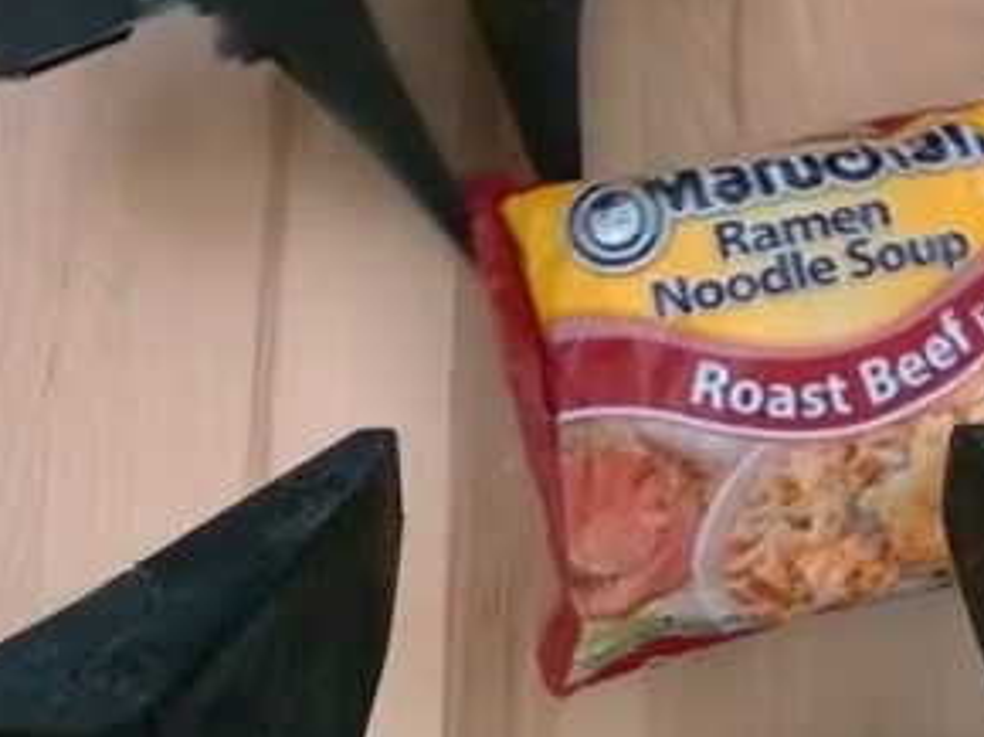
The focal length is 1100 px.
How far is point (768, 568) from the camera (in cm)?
22.7
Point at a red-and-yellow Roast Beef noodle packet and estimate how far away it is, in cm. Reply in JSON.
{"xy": [795, 399], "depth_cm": 22.8}
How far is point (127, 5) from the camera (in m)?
0.204
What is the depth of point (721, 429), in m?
0.228
